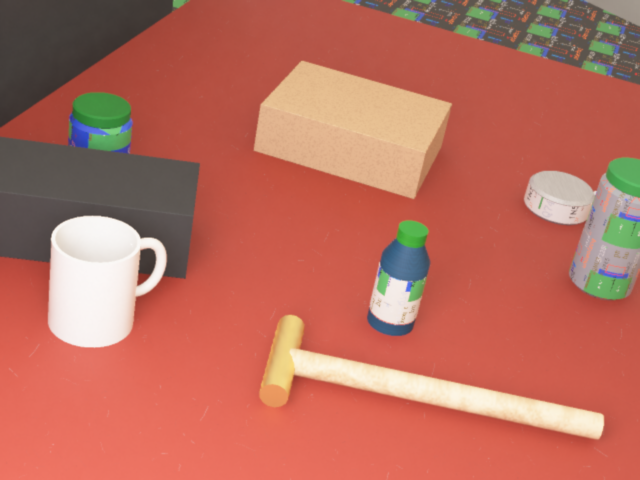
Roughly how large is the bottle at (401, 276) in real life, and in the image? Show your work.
Real size ≈ 12.3 cm
Opposite edges: (387, 334), (415, 221)
Size in pixels = sqrt((415 - 387)^2 + (334 - 221)^2) = 116 px
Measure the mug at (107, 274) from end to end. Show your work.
Real size ≈ 12.1 cm
Opposite edges: (104, 345), (110, 218)
Size in pixels = sqrt((110 - 104)^2 + (345 - 218)^2) = 127 px
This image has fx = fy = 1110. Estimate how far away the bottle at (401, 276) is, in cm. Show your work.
Depth = focal length * real size / size in pixels = 1110 * 12.3 / 116 = 117.7 cm
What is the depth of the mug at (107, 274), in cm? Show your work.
Depth = focal length * real size / size in pixels = 1110 * 12.1 / 127 = 105.8 cm
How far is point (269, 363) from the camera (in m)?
1.042
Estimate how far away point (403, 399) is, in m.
1.063
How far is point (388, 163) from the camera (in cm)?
138.3
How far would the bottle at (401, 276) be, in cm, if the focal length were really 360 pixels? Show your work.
Depth = focal length * real size / size in pixels = 360 * 12.3 / 116 = 38.2 cm
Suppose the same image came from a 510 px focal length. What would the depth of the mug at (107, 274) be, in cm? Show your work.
Depth = focal length * real size / size in pixels = 510 * 12.1 / 127 = 48.6 cm
